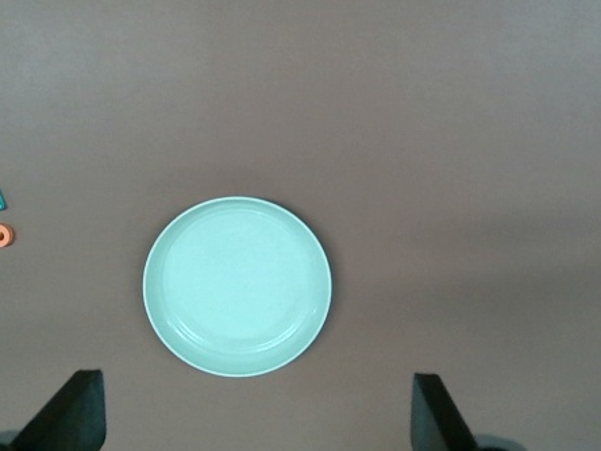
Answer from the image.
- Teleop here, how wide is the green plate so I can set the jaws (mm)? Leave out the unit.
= 201
